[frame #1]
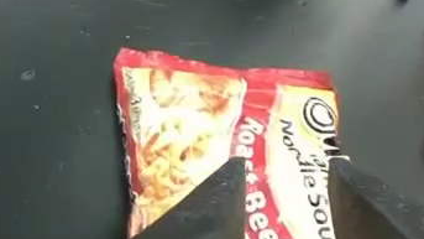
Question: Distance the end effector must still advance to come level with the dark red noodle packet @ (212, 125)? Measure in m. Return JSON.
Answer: {"value_m": 0.056}

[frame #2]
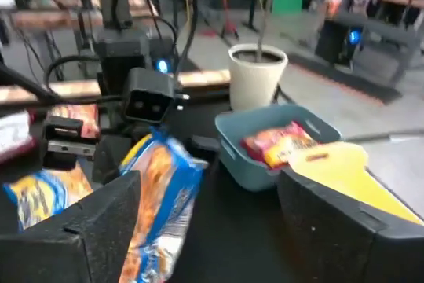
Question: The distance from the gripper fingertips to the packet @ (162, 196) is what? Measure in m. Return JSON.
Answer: {"value_m": 0.064}

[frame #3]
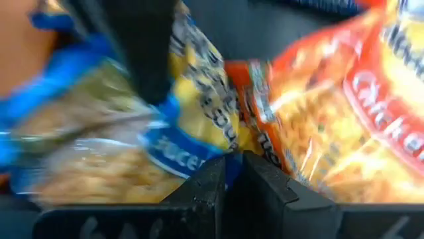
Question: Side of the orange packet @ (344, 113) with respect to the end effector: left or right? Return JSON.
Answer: {"value": "right"}

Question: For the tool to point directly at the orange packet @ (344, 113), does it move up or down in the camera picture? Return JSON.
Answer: {"value": "up"}

